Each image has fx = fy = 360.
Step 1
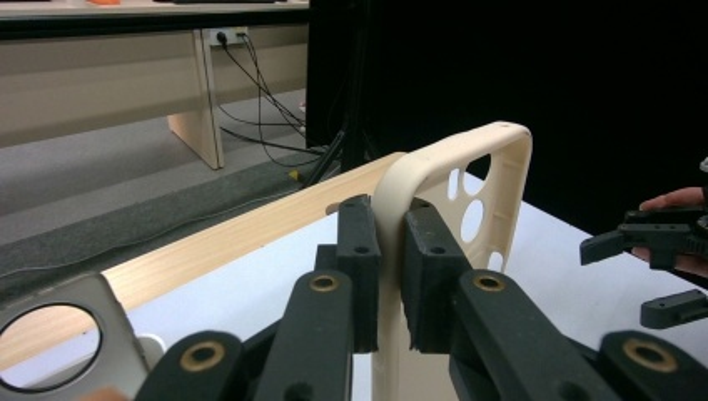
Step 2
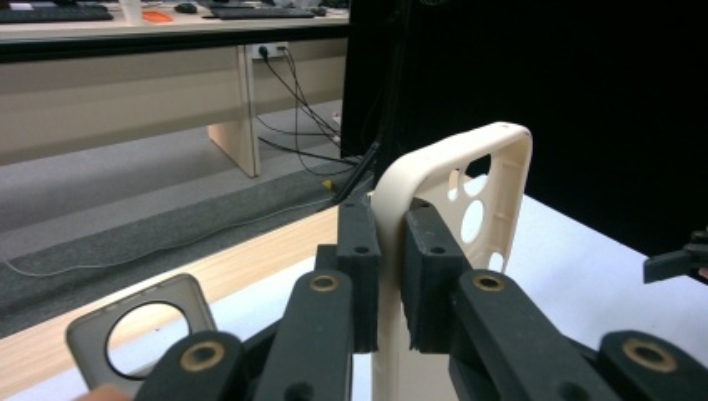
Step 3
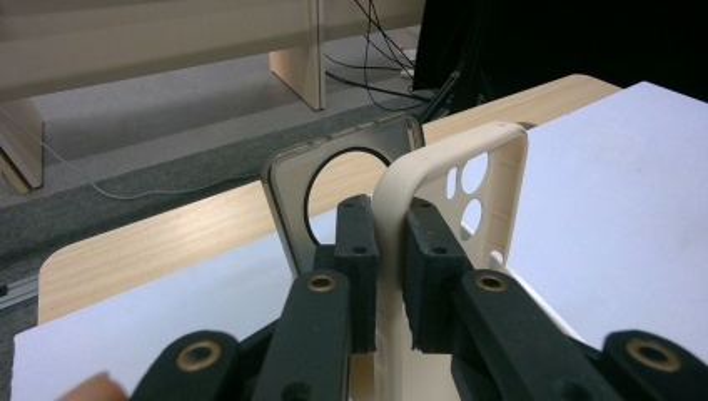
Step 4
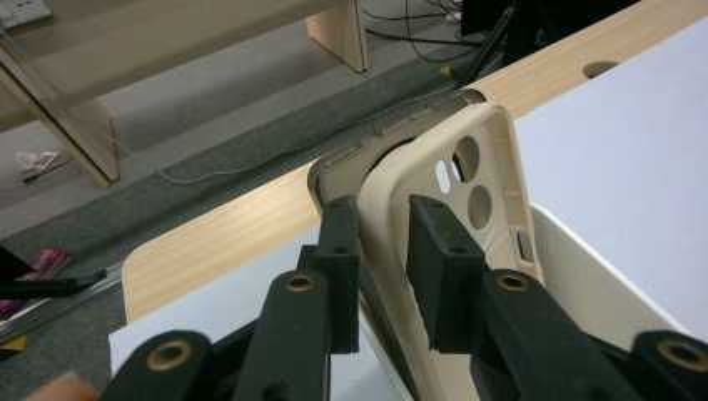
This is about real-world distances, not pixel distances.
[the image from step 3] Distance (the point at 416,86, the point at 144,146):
1.25 m
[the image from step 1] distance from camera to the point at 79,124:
1.38 m
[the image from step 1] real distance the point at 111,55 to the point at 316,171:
0.89 m
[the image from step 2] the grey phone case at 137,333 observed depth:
0.40 m
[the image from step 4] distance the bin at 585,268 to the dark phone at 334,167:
0.12 m
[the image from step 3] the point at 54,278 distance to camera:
0.30 m
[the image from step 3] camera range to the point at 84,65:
1.23 m
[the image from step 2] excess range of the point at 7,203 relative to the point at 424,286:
1.54 m
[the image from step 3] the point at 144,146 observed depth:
1.59 m
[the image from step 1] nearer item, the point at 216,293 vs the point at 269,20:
the point at 216,293
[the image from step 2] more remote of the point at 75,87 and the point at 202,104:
the point at 202,104
